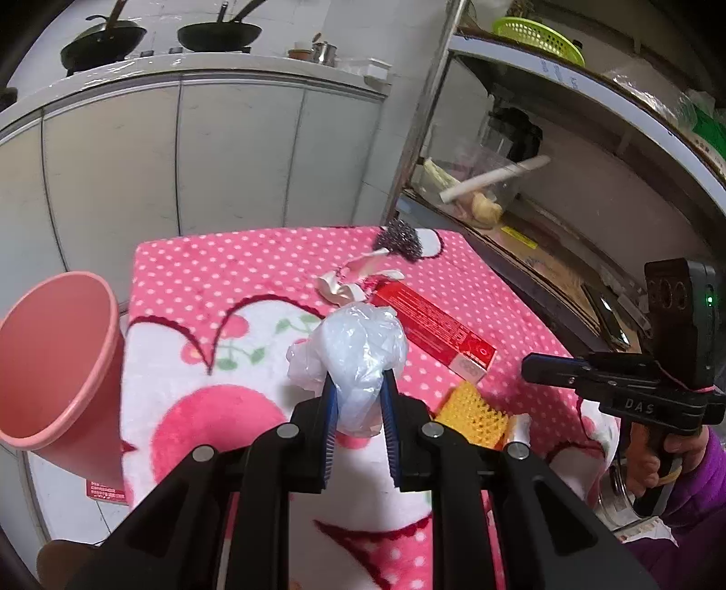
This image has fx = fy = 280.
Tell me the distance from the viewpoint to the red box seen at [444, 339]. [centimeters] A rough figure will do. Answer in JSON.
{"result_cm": 26}
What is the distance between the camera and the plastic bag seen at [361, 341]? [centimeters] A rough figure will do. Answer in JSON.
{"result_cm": 12}
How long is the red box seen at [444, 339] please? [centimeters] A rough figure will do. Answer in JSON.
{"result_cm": 14}
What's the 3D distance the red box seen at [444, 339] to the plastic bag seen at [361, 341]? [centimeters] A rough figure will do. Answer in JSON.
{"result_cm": 16}
